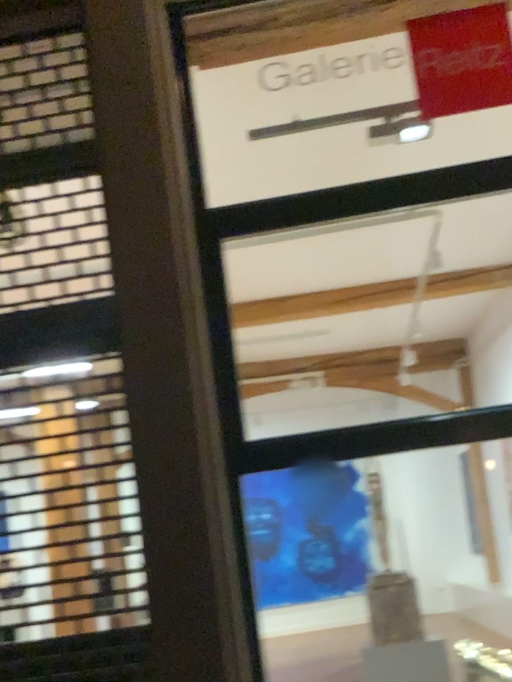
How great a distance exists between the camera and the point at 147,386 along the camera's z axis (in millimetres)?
3065

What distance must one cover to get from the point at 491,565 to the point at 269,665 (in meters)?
0.79

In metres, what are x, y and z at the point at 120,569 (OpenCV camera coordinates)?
(-0.45, 0.77, 3.12)

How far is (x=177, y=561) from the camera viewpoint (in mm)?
2926

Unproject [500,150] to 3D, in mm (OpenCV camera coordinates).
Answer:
(842, -654, 3263)

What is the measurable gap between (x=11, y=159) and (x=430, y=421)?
1760 mm

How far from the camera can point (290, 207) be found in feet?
10.9

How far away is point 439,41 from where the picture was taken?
11.2 ft

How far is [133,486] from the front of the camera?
3030mm

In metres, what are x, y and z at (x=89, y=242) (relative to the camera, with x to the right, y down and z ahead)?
(-0.57, -0.34, 3.26)

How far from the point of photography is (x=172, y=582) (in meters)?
2.91

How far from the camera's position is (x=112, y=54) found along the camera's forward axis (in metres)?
3.35

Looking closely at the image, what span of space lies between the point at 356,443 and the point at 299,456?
0.19 metres

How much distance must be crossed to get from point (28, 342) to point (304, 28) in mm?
1667

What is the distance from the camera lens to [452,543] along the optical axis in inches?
119

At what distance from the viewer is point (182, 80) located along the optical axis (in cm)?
336
